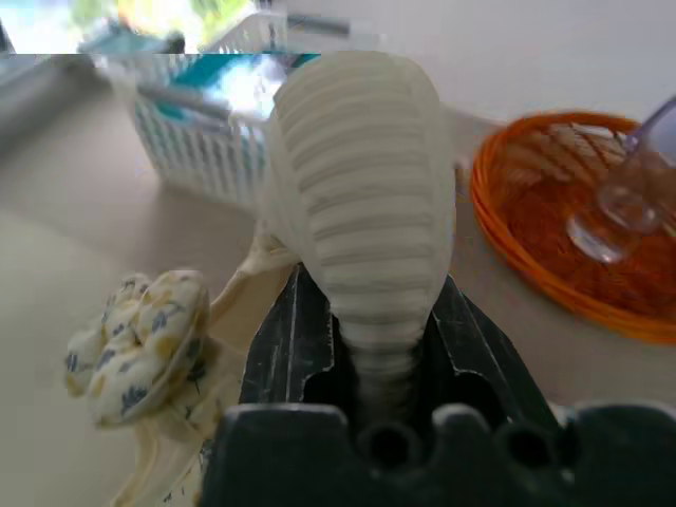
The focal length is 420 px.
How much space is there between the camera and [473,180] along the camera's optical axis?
1.157 ft

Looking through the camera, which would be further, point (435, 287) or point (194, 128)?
point (194, 128)

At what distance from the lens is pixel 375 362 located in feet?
0.210

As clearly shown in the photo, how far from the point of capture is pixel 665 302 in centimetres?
32.2

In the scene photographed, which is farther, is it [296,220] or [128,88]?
[128,88]

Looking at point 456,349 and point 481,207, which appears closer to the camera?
point 456,349

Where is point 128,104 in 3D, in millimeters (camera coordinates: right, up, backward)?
(-161, 119, -329)

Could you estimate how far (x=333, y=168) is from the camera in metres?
0.063

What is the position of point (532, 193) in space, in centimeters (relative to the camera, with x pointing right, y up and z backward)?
(19.1, 5.7, -39.4)

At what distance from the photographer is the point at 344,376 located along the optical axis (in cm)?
6.1

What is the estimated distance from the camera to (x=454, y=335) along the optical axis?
0.063 m

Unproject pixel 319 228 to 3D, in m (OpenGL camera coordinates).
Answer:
(-0.002, 0.004, -0.064)

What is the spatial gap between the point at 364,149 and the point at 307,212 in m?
0.013

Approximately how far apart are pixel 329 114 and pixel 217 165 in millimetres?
308

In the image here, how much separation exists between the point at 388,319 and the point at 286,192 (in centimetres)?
2.7

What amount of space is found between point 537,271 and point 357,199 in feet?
0.912

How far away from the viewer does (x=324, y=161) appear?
0.063 metres

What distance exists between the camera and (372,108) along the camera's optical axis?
63mm

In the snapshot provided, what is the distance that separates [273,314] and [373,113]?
1.37 inches

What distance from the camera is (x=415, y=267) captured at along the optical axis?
61 mm
